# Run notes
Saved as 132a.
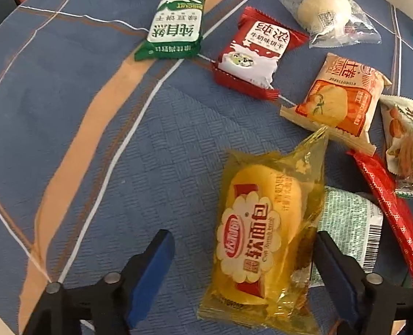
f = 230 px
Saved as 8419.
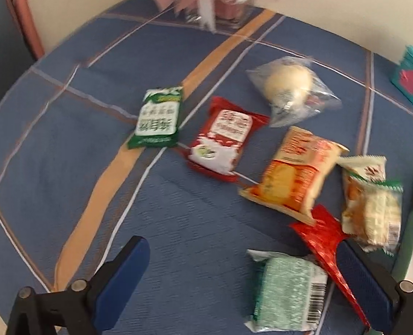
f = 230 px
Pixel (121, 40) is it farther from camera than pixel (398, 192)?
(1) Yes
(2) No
(1) Yes
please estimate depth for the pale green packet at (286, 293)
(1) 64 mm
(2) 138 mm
(2) 138 mm
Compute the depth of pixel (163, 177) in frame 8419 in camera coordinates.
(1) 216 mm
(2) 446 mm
(1) 216 mm
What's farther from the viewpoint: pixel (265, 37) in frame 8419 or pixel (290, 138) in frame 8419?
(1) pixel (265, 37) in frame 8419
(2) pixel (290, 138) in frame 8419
(1) pixel (265, 37) in frame 8419
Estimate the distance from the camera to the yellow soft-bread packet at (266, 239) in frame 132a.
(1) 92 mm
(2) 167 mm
(1) 92 mm
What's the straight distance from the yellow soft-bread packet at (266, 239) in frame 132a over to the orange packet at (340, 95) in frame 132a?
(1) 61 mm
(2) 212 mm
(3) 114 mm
(3) 114 mm
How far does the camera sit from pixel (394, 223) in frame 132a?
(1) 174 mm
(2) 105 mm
(2) 105 mm
